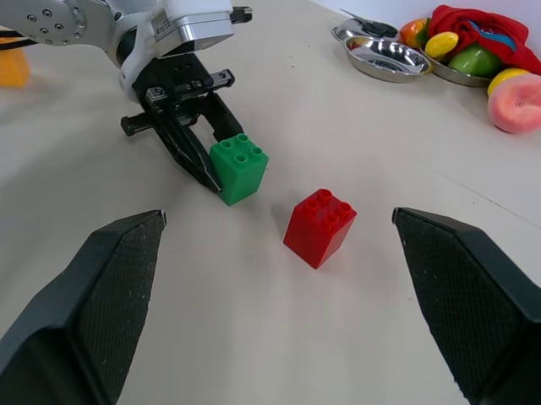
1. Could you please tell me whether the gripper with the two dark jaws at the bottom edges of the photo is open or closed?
It is open.
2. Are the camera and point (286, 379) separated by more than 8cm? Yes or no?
Yes.
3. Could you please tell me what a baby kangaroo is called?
A joey
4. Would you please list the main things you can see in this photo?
Toy blocks, robot gripper, metal bowls, fruit, red cloth
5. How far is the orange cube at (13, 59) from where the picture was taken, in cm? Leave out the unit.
31
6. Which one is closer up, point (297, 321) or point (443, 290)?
point (443, 290)
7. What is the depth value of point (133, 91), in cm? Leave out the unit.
26
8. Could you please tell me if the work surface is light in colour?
Yes, the work surface is a light, off-white colour.
